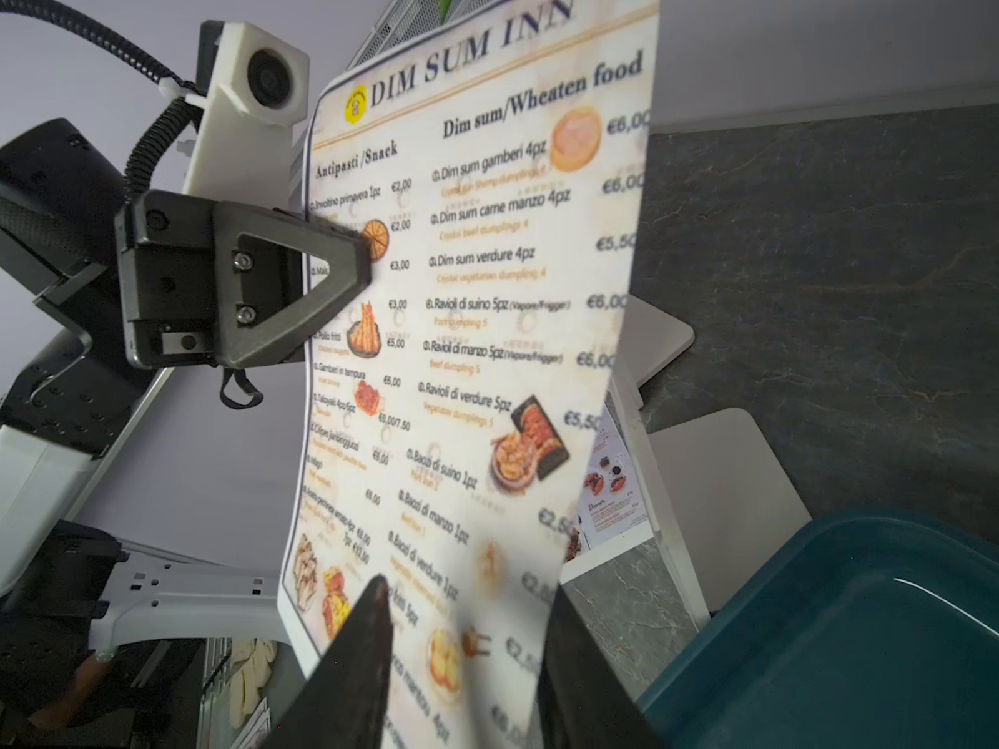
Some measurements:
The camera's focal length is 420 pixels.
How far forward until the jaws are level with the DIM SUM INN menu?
roughly 59 millimeters
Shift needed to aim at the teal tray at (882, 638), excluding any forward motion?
265 millimeters right, then 174 millimeters down
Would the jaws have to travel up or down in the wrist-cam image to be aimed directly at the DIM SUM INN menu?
up
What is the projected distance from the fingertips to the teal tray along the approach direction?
roughly 104 millimeters
